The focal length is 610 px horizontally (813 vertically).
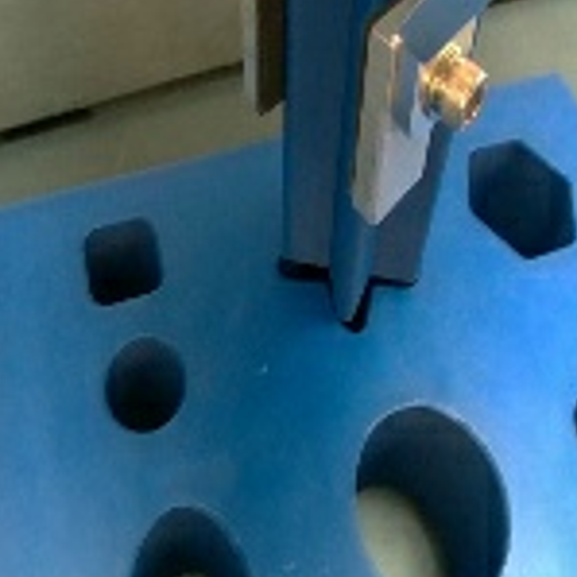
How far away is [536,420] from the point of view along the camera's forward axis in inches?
7.09

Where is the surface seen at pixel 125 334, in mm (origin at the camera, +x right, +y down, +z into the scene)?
(-47, 10, 177)

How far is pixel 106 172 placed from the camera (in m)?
0.27

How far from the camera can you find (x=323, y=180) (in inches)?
6.25

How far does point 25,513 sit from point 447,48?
129 mm

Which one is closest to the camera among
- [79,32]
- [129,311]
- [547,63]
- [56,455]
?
[56,455]

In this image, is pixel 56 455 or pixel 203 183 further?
pixel 203 183

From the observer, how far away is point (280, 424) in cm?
17.1

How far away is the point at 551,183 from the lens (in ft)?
0.75

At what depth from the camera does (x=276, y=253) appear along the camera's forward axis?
7.70 inches

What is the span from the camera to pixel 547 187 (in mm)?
232

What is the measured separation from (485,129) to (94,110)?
173 mm

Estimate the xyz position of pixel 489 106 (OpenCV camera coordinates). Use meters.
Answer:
(0.080, -0.054, 0.237)

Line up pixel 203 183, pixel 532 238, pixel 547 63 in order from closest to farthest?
1. pixel 203 183
2. pixel 532 238
3. pixel 547 63

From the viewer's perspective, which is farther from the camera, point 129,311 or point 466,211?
point 466,211

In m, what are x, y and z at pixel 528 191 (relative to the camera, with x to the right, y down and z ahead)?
(0.095, -0.029, 0.238)

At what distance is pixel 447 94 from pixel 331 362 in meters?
0.09

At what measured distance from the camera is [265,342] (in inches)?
7.14

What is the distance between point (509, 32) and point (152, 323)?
25.9 centimetres

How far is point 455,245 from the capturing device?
0.20 m

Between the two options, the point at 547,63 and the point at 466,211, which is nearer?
the point at 466,211

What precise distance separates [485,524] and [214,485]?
8.1 cm
